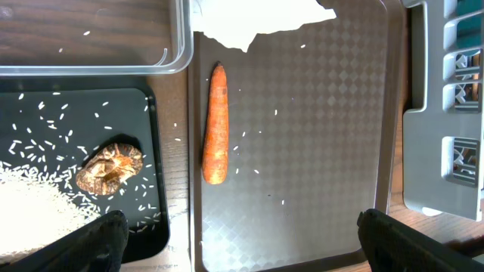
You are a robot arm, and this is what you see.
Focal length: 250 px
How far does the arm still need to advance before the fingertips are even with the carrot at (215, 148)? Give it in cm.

17.1 centimetres or so.

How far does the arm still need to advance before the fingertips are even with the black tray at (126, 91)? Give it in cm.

18.5 centimetres or so.

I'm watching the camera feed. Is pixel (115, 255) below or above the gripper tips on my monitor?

In the picture, pixel (115, 255) is below the gripper tips.

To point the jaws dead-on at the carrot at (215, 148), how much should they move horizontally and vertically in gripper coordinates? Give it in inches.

To center the carrot at (215, 148) on the tool axis, the gripper moves 1.3 inches to the left and 2.4 inches down.

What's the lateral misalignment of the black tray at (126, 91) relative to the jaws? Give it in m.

0.127 metres to the left or so.

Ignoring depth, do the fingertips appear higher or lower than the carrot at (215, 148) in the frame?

In the frame, the fingertips appear lower than the carrot at (215, 148).

